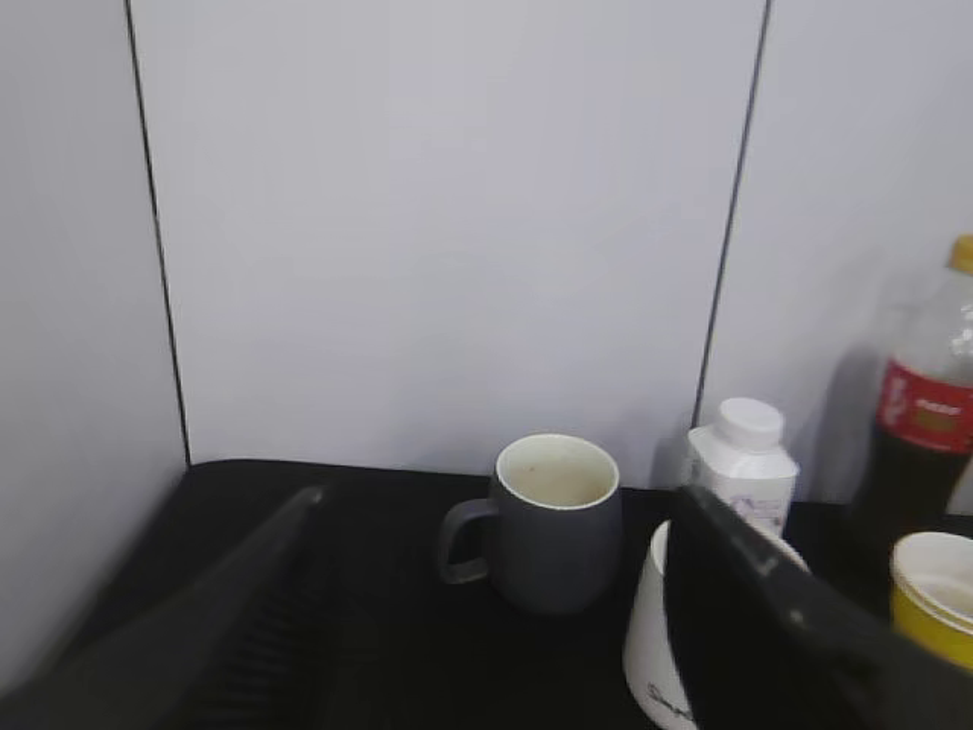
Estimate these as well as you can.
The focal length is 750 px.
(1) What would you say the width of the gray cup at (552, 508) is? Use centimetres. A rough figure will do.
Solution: Close to 9 cm.
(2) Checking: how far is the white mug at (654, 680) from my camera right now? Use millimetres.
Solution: Somewhere near 379 mm.
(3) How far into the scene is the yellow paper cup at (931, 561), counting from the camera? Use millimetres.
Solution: The yellow paper cup at (931, 561) sits about 416 mm away.
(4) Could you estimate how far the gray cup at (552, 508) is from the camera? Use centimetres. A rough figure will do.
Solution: It's roughly 42 cm from the lens.
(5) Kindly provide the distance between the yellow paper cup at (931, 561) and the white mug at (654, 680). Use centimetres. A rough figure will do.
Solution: 17 cm or so.
